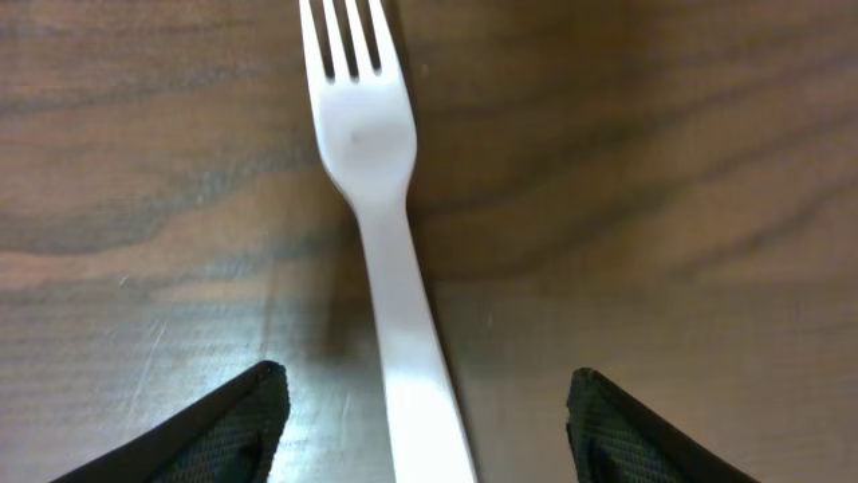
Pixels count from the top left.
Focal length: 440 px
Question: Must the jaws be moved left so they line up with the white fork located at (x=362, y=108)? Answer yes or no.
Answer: Yes.

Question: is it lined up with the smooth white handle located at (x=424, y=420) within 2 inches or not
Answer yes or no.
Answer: Yes.

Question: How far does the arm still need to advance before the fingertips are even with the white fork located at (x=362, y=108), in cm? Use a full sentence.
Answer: The gripper's remaining advance to be level with the white fork located at (x=362, y=108) is 4.8 centimetres.

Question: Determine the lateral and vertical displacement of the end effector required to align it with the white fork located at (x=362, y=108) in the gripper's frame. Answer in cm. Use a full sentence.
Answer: To line the gripper up with the white fork located at (x=362, y=108) in its own frame, it should move 1.7 centimetres to the left and 5.5 centimetres up.

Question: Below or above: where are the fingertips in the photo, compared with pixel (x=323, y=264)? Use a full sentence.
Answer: In the photo, the fingertips are below pixel (x=323, y=264).

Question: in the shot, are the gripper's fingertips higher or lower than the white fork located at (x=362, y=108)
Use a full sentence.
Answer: The gripper's fingertips are lower in the shot.

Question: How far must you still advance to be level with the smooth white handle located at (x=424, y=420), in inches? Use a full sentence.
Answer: Depth-wise, along the approach, the smooth white handle located at (x=424, y=420) lies in front of the fingers by 0.8 inches.

